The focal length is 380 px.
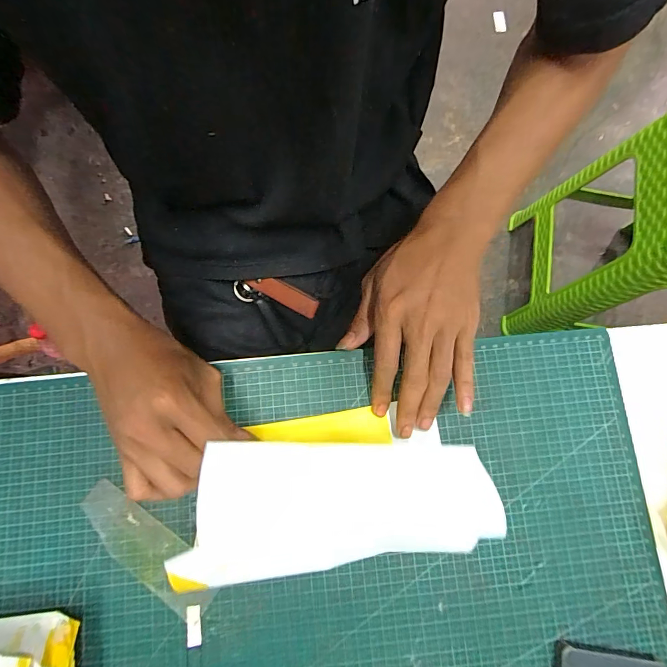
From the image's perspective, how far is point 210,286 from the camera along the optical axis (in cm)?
39.9

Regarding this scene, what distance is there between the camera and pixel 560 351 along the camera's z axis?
12.54 inches

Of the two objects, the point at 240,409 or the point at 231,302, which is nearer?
the point at 240,409

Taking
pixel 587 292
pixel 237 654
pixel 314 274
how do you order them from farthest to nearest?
pixel 587 292 → pixel 314 274 → pixel 237 654

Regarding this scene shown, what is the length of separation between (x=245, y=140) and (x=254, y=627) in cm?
41.3

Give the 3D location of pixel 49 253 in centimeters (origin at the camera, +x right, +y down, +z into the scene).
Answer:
(-20.5, -5.7, 27.2)

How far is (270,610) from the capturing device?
28.4 cm

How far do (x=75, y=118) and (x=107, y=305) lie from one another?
3.926ft

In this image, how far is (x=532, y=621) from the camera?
285 mm

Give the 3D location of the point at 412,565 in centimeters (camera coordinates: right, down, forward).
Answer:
(6.1, 17.8, 29.0)

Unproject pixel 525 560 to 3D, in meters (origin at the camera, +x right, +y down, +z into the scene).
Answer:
(0.148, 0.176, 0.292)

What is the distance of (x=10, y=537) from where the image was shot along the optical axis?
29.2 cm

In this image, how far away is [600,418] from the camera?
12.22 inches

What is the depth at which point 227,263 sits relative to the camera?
38.7cm

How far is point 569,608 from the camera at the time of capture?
0.29 m

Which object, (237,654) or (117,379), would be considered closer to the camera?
(117,379)

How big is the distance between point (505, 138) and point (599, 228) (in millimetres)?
1001

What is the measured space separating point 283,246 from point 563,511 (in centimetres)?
33.8

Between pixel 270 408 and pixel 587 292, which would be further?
pixel 587 292

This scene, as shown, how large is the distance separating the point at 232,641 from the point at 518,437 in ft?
0.88

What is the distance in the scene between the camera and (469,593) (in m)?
0.29

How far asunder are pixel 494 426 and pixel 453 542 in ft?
0.38

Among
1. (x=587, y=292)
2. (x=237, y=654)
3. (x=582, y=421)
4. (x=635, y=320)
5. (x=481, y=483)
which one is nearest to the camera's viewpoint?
(x=481, y=483)
